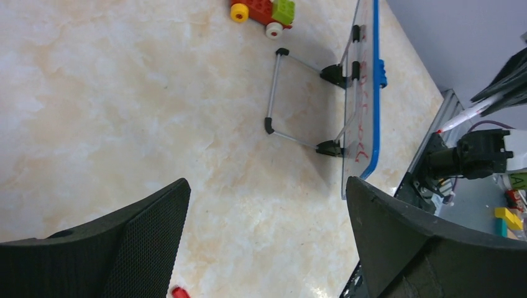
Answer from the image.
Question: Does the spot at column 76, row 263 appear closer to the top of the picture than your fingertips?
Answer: No

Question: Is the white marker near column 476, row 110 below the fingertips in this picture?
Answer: No

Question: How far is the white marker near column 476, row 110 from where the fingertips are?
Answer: Approximately 24.8 cm

